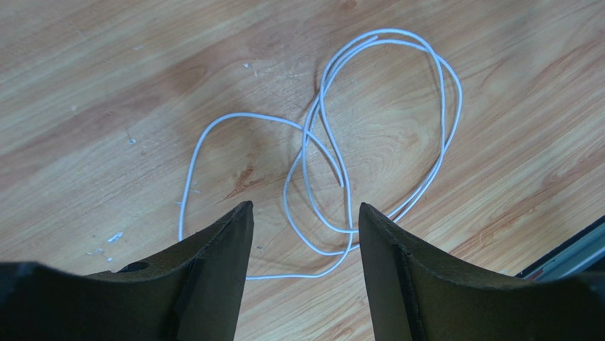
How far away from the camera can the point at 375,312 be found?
0.111 m

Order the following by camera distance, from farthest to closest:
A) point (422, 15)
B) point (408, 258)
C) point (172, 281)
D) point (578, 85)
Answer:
point (578, 85)
point (422, 15)
point (408, 258)
point (172, 281)

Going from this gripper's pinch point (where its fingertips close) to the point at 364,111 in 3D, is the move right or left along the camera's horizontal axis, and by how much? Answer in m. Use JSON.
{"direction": "right", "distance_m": 0.035}

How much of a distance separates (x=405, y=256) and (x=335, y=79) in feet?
0.386

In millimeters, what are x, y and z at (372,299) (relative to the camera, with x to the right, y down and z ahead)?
(25, 48, 117)

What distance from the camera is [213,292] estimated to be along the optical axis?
8.6 centimetres

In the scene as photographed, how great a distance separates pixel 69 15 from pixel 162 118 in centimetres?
5.5

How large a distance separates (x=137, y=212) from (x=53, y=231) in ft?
0.132

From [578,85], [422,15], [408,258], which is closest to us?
[408,258]

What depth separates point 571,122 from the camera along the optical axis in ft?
0.776

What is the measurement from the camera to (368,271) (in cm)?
12.5

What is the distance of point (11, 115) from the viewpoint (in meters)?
0.136

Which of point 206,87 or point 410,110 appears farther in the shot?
point 410,110

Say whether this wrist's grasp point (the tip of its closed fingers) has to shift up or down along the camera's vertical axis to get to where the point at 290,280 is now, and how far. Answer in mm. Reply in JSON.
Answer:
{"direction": "down", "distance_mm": 54}

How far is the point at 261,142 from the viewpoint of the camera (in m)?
0.172

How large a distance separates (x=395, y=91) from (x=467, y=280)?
0.144 meters

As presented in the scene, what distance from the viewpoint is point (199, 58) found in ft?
0.494

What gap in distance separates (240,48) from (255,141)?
49 mm

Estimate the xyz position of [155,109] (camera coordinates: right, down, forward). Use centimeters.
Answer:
(-7.5, -3.2, 15.2)

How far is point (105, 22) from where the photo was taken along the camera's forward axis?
136mm

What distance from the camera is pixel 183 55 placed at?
0.486ft

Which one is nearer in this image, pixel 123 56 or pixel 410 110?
pixel 123 56

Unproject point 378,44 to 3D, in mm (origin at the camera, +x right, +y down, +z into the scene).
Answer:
(40, -74, 174)

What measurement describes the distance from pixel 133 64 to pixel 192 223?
87mm

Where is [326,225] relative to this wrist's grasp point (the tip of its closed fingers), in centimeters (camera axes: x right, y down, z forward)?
(1.4, 1.6, 5.0)

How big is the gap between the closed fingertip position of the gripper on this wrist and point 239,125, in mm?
59

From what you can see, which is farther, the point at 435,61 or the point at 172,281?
the point at 435,61
